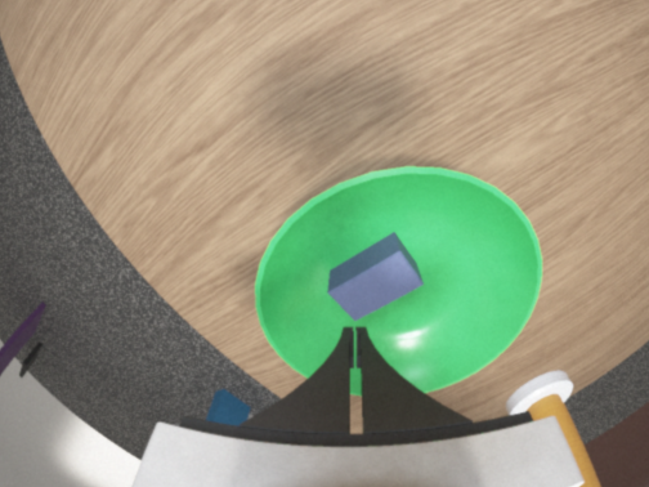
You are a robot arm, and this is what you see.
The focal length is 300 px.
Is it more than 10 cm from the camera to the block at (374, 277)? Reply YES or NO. YES
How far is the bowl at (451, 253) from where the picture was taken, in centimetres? 19.0 cm
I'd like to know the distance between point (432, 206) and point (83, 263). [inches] 65.7 in
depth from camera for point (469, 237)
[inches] 7.0 in
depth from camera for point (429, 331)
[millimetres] 220 mm
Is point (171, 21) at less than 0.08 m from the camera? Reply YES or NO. NO
